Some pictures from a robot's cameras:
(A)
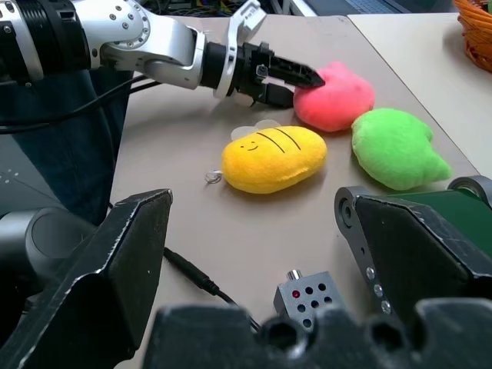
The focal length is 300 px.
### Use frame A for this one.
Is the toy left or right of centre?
right

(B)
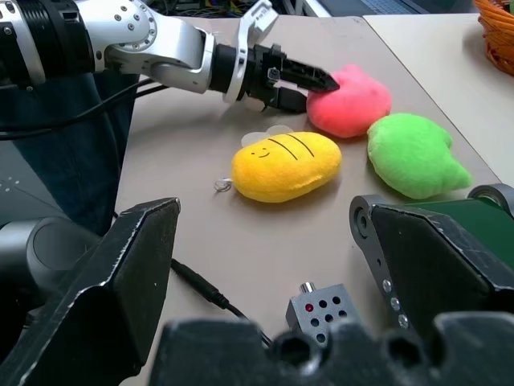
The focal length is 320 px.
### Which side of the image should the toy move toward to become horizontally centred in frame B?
left

